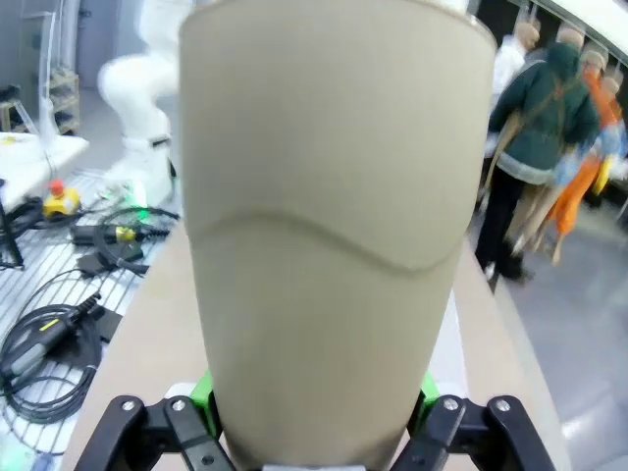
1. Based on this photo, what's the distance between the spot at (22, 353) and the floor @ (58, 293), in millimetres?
Best guess: 185 mm.
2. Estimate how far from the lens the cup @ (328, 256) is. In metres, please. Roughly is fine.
Its depth is about 0.06 m.
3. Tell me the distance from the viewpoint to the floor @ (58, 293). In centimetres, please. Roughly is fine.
57 cm.
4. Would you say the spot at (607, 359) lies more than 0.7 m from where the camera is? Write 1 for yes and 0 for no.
1
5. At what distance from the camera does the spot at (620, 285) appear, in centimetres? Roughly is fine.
I'd say 248 cm.
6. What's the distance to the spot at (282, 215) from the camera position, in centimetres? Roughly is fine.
Looks like 6 cm.
